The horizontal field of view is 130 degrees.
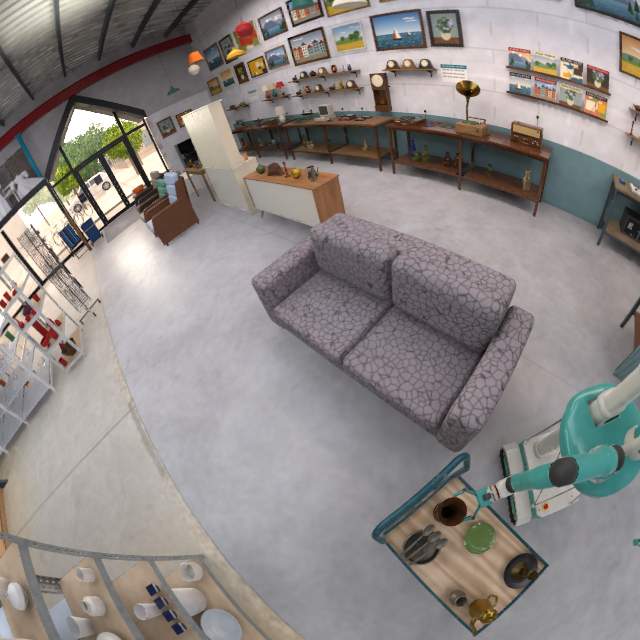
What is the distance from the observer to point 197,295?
324.3 cm

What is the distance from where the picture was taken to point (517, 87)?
2155 millimetres

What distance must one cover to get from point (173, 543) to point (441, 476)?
207.1cm

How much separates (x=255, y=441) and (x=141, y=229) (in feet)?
19.893

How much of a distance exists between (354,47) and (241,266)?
171.58 inches

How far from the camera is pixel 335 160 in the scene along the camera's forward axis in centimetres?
522.9

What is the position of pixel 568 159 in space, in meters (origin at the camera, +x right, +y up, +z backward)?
(3.406, 2.200, -2.334)

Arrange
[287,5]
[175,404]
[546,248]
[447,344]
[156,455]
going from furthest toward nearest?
[287,5] > [546,248] > [175,404] > [156,455] > [447,344]

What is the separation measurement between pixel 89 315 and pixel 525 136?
7190 mm

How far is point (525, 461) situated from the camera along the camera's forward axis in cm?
123.8

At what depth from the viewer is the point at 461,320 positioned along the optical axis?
4.817 ft

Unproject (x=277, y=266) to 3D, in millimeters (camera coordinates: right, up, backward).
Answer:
(-334, 420, -2171)

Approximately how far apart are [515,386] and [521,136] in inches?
125.99

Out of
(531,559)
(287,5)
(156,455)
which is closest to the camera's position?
(531,559)

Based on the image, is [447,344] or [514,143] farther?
[514,143]

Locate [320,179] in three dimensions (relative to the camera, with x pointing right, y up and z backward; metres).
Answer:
(0.006, 1.565, -2.878)

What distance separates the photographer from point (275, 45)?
4.046 meters

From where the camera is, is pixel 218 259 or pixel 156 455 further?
pixel 218 259

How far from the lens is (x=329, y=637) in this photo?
0.931 meters

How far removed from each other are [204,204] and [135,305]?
9.397ft

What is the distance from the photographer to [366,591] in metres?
1.125

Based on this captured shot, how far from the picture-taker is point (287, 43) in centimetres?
386.4

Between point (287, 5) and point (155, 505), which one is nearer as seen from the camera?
point (155, 505)
